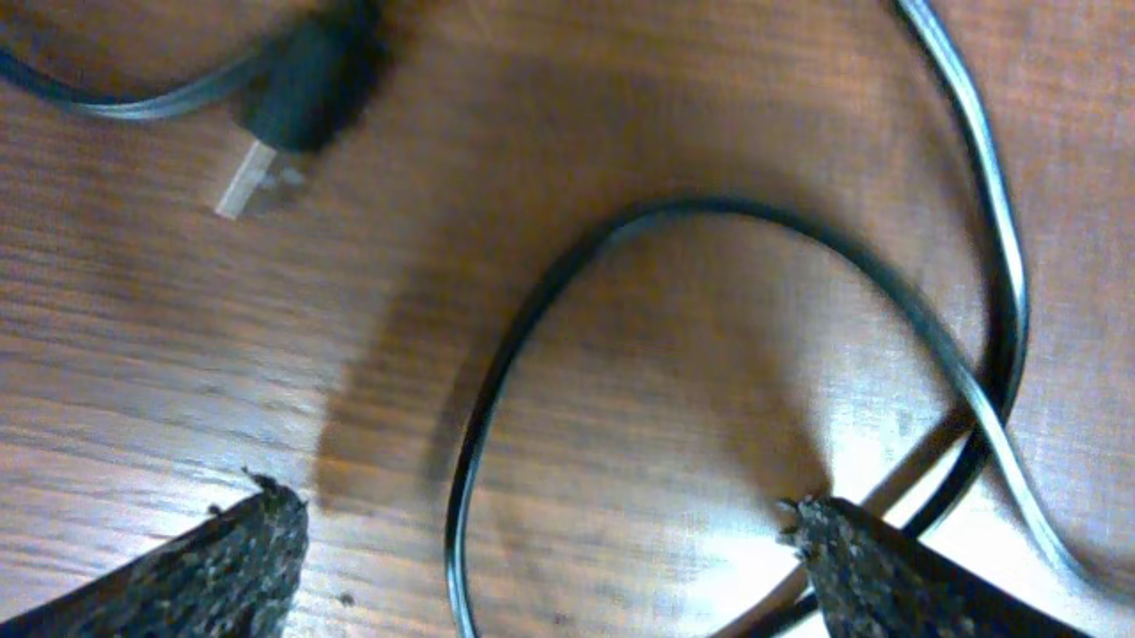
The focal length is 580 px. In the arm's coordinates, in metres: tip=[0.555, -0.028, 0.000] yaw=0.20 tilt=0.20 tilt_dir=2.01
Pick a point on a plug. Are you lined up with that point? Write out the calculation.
Plug: pixel (305, 100)
Where the gripper would land: (565, 504)
Error right in the image ≈ -0.037 m
Error up in the image ≈ 0.067 m
Image right, in the arm's axes = (cos(yaw), sin(yaw)) = (cos(0.20), sin(0.20)) = (0.980, 0.199)
Image up, in the arm's axes = (-sin(yaw), cos(yaw)) = (-0.199, 0.980)
Move = error right × image right + error up × image up = -0.037 × (0.980, 0.199) + 0.067 × (-0.199, 0.980) = (-0.050, 0.058) m
Target = tip + move = (0.555, -0.028) + (-0.050, 0.058) = (0.505, 0.030) m
Distance to move = √((-0.050)² + 0.058²) = 0.077 m
Lined up (within 0.02 m)? 0.077 ≥ 0.02, so no
